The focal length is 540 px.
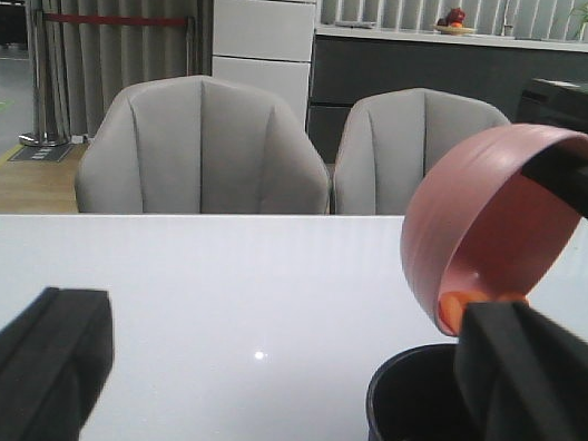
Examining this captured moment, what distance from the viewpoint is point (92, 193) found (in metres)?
0.977

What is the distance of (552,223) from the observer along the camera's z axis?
0.358 metres

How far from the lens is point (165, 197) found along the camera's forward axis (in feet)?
3.640

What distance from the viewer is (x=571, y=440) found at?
7.4 cm

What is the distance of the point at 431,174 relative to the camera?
304mm

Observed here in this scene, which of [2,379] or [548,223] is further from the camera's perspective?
[548,223]

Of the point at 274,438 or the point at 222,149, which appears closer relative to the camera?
the point at 274,438

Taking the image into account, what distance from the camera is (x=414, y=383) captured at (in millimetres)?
436

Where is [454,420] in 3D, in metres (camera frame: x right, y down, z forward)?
(0.132, 0.163, 0.456)

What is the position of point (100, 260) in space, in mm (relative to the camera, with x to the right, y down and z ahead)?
(-251, 51, 712)

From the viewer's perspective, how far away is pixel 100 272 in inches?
26.86

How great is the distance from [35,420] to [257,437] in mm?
405

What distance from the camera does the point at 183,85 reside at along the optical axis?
1.123m

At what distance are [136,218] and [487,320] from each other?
79.1 cm

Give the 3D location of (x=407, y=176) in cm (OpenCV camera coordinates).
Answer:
(25.4, -9.9, 122.8)

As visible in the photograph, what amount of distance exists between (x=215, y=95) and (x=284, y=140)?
0.179 metres

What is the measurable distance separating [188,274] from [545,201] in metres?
0.458

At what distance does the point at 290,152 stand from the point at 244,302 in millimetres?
519

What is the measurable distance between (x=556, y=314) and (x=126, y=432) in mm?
510

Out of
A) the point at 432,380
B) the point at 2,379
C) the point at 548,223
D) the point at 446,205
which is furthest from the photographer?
the point at 432,380

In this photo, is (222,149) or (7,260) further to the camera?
(222,149)

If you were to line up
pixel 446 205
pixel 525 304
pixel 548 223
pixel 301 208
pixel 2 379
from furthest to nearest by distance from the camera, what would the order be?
pixel 301 208 → pixel 548 223 → pixel 446 205 → pixel 525 304 → pixel 2 379

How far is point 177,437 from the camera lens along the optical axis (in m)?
0.446
